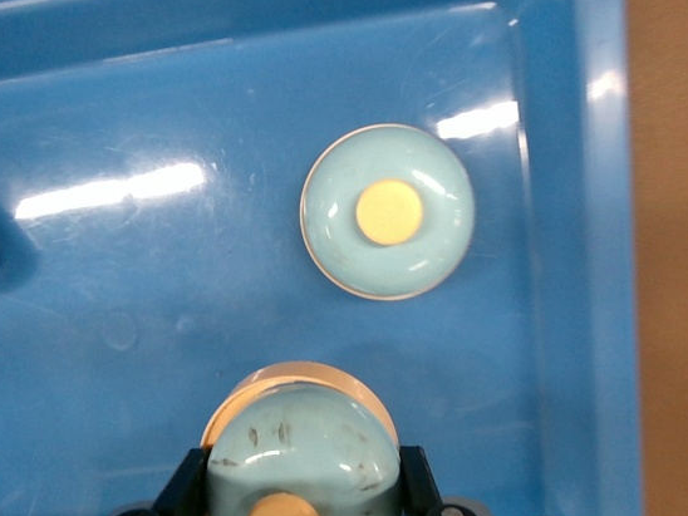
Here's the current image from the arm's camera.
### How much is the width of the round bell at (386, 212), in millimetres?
58 millimetres

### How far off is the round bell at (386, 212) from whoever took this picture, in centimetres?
14.6 centimetres

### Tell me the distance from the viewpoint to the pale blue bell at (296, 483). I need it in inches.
4.8 inches

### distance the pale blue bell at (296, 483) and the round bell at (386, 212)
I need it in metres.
0.080 metres

